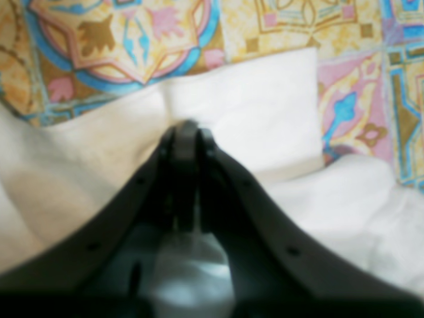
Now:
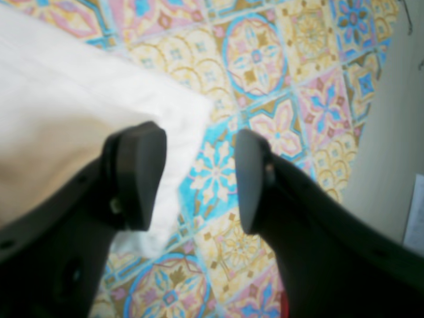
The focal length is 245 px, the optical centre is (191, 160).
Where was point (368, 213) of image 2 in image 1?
out of view
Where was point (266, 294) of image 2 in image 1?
out of view
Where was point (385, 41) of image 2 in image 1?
out of view
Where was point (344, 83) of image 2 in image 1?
out of view
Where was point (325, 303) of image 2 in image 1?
on the gripper
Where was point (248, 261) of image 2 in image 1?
out of view
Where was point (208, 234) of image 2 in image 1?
out of view
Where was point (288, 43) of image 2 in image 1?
out of view
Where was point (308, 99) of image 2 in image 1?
out of view
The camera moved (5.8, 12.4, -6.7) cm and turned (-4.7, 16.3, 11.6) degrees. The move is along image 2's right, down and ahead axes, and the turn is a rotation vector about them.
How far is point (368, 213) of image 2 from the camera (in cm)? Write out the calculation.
Same point in image 1: out of view, so can't triangulate
Estimated depth ≈ 38.0 cm
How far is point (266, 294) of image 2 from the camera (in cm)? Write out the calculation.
Same point in image 1: out of view, so can't triangulate
Estimated depth ≈ 29.1 cm
